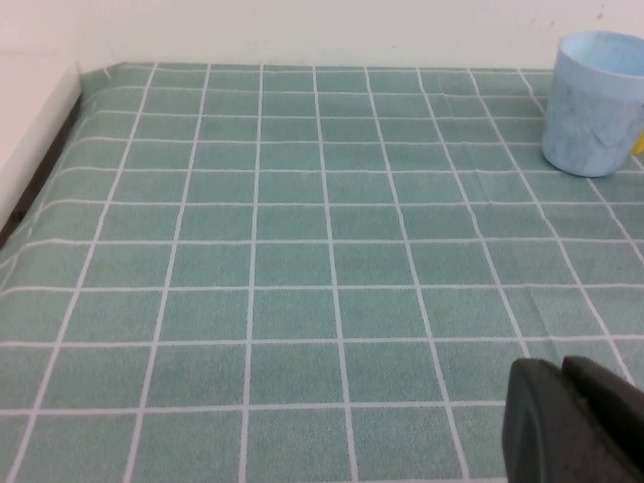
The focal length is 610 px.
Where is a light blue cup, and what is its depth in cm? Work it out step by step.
Pixel: (594, 130)
Opposite edges: (586, 175), (609, 32)
Apparent span = sqrt((609 - 586)**2 + (175 - 32)**2) = 145 px
Actual span ~ 10.5 cm
Depth = focal length * actual span / apparent span = 610 * 10.5 / 145 = 44.2 cm
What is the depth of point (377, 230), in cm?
39.9
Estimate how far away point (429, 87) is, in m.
0.563
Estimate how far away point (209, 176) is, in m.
0.439
